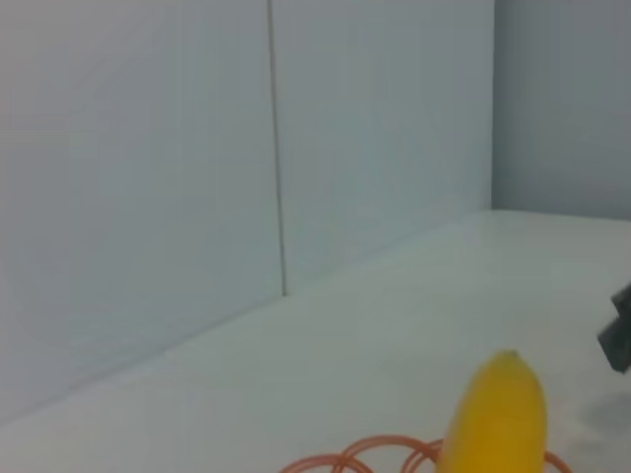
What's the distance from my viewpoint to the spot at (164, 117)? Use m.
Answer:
approximately 0.589 m
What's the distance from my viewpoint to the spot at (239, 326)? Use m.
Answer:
approximately 0.661 m
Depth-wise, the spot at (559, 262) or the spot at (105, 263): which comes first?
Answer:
the spot at (105, 263)
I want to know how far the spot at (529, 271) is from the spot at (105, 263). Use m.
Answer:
approximately 0.374 m
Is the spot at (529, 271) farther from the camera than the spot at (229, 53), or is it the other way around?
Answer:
the spot at (529, 271)
